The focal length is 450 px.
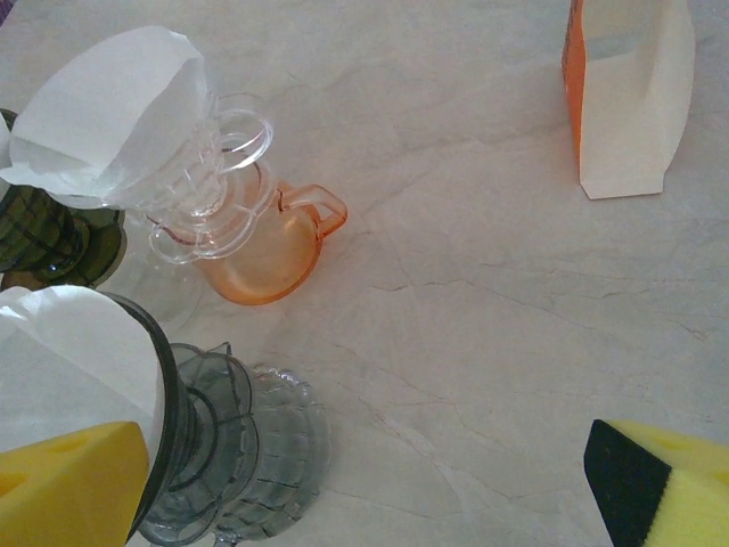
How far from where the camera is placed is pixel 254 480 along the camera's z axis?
219mm

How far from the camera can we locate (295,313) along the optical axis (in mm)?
345

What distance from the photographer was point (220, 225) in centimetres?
26.9

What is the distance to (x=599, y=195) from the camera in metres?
0.312

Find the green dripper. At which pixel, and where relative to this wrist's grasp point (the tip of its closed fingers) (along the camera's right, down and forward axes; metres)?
(46, 234), offset (-0.195, -0.060, 0.182)

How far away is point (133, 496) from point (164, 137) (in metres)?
0.163

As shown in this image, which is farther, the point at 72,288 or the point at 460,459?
the point at 460,459

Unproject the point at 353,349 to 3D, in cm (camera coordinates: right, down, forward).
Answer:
(-0.4, 5.3, 32.2)

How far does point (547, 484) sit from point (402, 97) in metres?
0.319

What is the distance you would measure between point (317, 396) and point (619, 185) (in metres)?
0.258

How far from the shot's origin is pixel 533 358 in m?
0.287

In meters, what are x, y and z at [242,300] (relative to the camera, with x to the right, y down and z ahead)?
(-0.095, 0.020, 0.362)

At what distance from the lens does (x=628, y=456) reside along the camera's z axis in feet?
0.261

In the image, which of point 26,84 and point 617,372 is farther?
point 26,84

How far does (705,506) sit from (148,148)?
0.726 ft

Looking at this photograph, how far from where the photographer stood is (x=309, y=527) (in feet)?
0.938

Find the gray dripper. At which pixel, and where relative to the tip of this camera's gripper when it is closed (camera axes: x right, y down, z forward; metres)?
[199,456], offset (-0.072, 0.045, 0.105)

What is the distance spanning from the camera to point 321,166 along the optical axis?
392 millimetres

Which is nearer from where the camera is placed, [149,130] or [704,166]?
[149,130]
